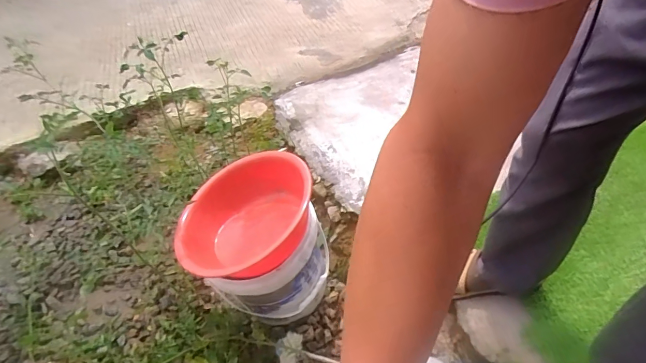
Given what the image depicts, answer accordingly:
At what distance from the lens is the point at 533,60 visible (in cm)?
20.7

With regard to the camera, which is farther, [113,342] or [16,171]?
[16,171]

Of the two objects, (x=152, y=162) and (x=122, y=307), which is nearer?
(x=122, y=307)

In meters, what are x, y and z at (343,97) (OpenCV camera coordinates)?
(0.081, -0.325, 1.530)

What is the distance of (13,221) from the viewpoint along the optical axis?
1.396 meters

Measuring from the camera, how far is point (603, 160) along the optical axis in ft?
1.978

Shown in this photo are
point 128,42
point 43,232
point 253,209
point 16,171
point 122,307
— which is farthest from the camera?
point 128,42

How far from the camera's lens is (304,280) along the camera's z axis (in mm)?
946

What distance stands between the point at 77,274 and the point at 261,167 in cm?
72.0

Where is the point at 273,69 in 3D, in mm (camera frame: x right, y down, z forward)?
(-222, -504, 1780)

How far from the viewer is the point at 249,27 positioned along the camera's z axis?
2.050 m

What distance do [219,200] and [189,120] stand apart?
2.504 feet

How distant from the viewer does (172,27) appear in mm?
2092

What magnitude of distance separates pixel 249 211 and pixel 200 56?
4.163 ft

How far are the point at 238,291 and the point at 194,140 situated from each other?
87.6 cm

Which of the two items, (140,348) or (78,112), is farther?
(78,112)

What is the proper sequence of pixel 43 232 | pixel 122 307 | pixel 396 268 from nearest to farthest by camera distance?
pixel 396 268, pixel 122 307, pixel 43 232

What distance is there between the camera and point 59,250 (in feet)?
4.196

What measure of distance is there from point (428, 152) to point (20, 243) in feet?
5.106

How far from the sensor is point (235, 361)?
90.3 cm

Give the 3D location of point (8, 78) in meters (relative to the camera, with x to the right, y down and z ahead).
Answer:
(-1.430, -0.470, 1.799)

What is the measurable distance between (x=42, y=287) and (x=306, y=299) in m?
0.819

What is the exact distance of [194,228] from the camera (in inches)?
35.64
